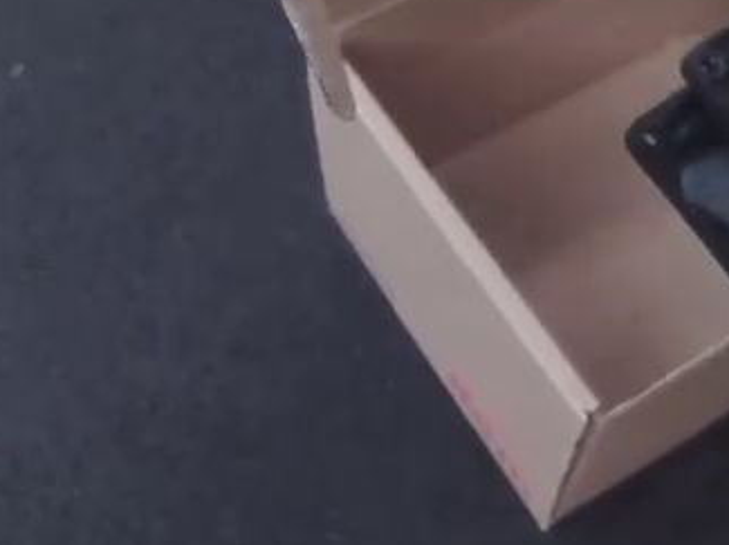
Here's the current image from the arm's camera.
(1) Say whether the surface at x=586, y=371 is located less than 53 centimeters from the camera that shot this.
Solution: Yes.
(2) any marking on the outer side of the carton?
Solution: There's a faint, blurry reddish-pink marking along the lower edge of its long side.
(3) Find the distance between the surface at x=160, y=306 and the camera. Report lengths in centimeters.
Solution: 38.3 centimeters.
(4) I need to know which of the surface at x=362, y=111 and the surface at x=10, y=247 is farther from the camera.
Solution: The surface at x=10, y=247.
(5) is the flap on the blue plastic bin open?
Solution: it's a brown cardboard box, flap's open
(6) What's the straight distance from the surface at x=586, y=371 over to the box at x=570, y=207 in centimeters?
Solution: 5.7 centimeters.
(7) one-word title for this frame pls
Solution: Unboxing
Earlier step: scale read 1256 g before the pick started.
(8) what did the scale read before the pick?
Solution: 1256 g
